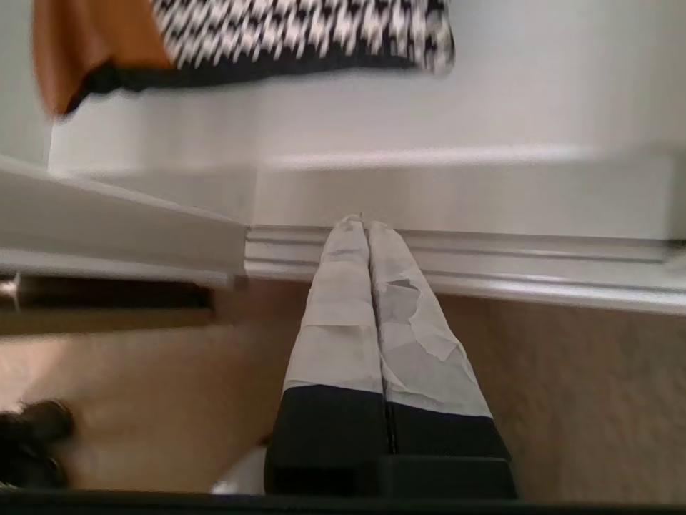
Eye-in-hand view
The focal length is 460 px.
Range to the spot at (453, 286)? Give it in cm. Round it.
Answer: 80
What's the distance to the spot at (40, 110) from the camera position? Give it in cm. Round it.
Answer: 54
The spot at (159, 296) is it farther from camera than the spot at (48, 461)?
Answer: No.
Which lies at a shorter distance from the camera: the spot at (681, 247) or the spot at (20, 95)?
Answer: spot at (20, 95)
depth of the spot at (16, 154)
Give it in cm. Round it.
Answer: 52
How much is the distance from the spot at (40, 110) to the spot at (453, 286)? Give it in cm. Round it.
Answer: 65
